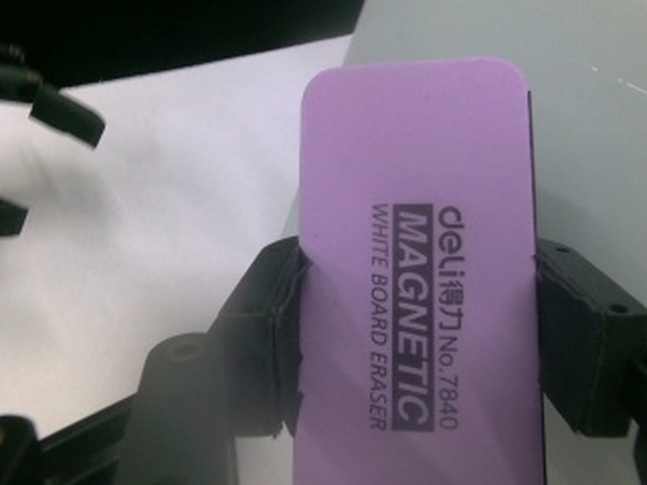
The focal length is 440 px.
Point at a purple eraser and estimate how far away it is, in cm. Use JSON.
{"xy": [419, 415], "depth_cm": 7.8}
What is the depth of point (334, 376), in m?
0.082
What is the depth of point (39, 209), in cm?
30.5
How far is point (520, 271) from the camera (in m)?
0.079
